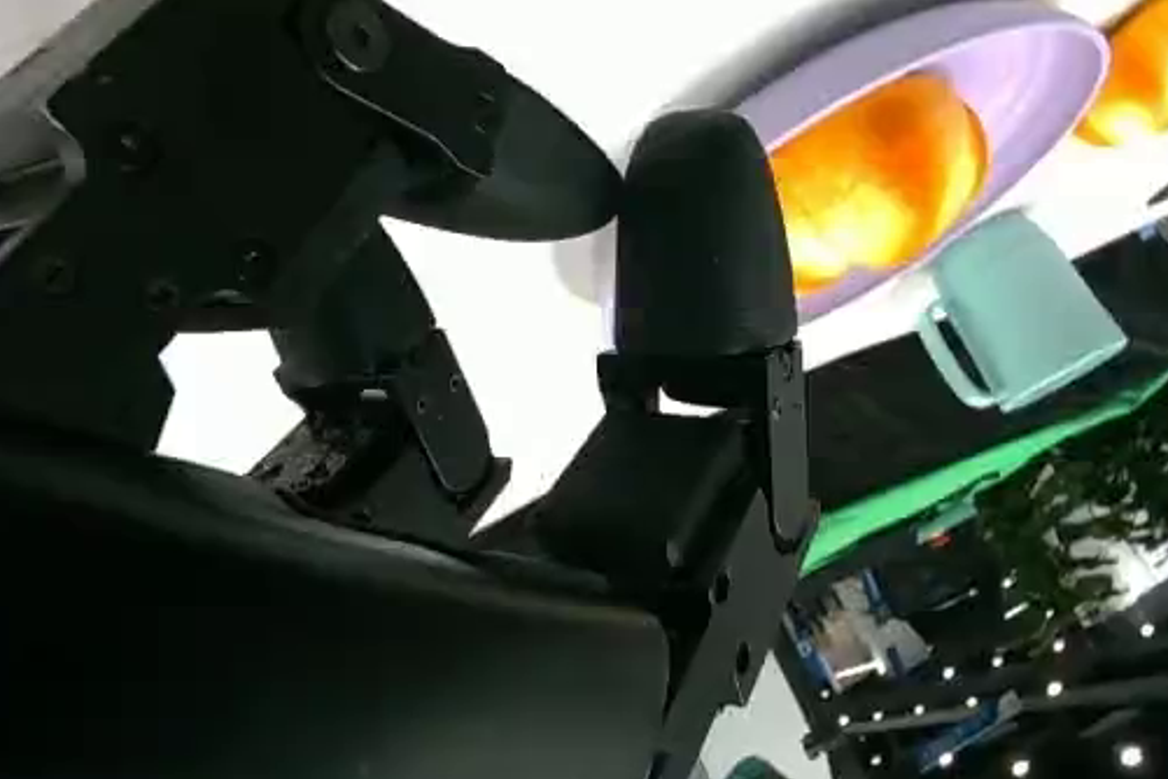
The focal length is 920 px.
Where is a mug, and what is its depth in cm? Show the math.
Position in the image: (1019, 306)
Edge pixels: (934, 364), (1076, 270)
Span in the image = sqrt((1076 - 934)**2 + (364 - 270)**2) = 170 px
Real span ~ 9.6 cm
Depth = focal length * real span / span in the image = 920 * 9.6 / 170 = 52.0 cm
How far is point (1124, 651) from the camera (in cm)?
451.7
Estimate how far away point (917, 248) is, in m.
0.29
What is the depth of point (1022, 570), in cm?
410.3
